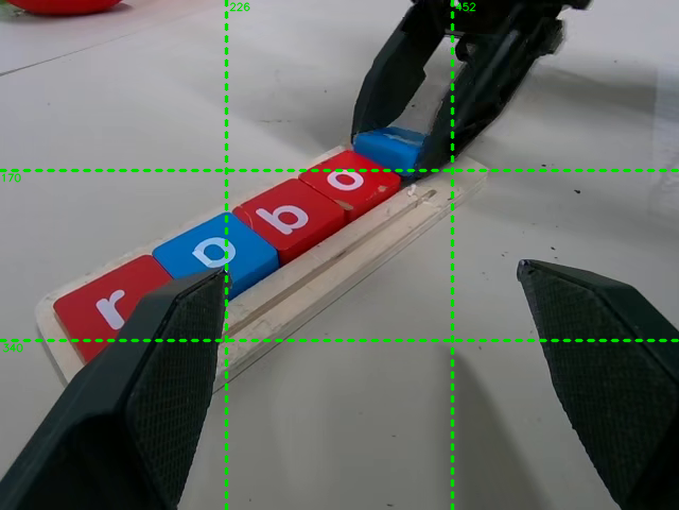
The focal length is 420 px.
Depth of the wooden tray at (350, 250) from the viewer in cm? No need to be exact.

Depth: 15 cm.

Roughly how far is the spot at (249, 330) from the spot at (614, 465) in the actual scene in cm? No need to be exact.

About 9 cm apart.

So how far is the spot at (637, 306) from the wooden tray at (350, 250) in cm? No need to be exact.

Approximately 9 cm.

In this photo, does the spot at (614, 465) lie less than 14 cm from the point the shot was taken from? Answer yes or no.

yes

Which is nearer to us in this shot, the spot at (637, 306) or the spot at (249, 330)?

Going with the spot at (637, 306).

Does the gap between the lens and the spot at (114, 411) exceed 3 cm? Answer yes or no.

yes

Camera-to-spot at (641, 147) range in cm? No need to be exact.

About 21 cm from the camera.

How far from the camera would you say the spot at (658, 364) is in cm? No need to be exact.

Roughly 6 cm.

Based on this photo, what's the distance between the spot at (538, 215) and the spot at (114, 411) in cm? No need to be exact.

Best guess: 17 cm.

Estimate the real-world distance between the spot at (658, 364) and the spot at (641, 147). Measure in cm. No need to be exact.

20 cm

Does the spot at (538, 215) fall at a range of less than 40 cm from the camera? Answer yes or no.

yes

